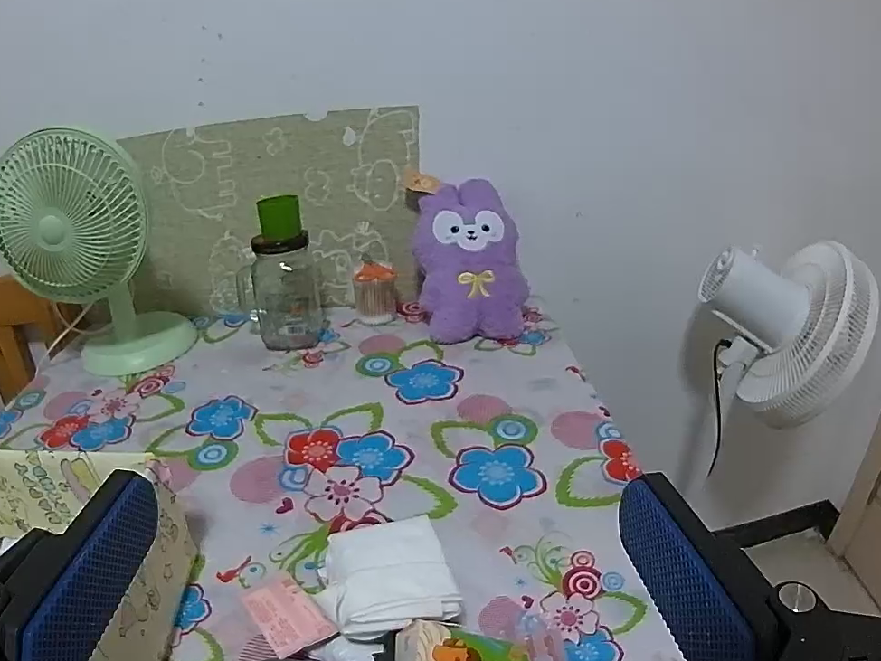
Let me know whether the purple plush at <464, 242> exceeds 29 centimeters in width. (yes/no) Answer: No.
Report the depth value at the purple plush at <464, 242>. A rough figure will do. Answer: 69 centimeters.
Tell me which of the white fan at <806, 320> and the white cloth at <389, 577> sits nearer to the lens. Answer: The white cloth.
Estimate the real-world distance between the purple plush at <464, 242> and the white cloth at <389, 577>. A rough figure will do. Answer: 47 centimeters.
